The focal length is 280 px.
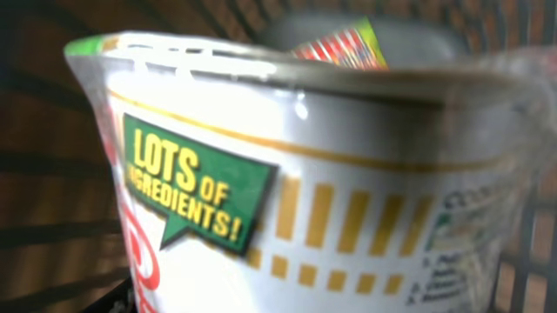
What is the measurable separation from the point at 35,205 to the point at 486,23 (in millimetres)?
355

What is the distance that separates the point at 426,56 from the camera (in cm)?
29.2

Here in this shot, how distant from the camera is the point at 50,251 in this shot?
151mm

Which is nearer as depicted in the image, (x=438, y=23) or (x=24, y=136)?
(x=24, y=136)

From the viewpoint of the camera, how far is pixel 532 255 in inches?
6.33

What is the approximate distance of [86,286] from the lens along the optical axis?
174 millimetres

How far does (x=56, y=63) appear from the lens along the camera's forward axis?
14.0 centimetres

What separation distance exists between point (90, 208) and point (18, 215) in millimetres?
37

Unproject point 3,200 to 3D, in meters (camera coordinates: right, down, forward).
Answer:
(-0.127, 0.020, 0.129)

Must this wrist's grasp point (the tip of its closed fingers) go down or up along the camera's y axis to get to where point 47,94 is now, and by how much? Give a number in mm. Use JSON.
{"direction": "up", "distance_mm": 65}

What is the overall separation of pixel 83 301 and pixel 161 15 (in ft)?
0.63

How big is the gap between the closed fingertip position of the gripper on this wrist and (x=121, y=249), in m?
0.15

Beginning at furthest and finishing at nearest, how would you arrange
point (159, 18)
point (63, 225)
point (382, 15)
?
point (382, 15) → point (159, 18) → point (63, 225)

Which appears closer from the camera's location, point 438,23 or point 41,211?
point 41,211

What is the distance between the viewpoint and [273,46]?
0.33 metres

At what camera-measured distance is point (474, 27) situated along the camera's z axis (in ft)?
0.86

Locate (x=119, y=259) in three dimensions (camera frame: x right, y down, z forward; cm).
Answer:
(-11.2, 7.2, 19.6)

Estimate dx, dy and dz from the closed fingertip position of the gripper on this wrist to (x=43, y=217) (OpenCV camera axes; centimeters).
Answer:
(-12.3, -0.2, 5.1)

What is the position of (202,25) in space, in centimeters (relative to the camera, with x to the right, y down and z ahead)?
(-6.5, -11.1, 23.7)

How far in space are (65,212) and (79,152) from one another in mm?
34

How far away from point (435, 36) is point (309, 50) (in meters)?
0.13

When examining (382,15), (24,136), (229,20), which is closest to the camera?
(24,136)

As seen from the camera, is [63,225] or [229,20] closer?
[63,225]

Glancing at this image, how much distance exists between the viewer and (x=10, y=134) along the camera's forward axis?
0.421 ft

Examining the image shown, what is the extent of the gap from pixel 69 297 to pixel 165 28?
0.18m

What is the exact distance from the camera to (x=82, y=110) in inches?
6.17

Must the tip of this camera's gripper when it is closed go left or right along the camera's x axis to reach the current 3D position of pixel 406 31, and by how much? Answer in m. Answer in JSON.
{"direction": "right", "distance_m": 0.135}
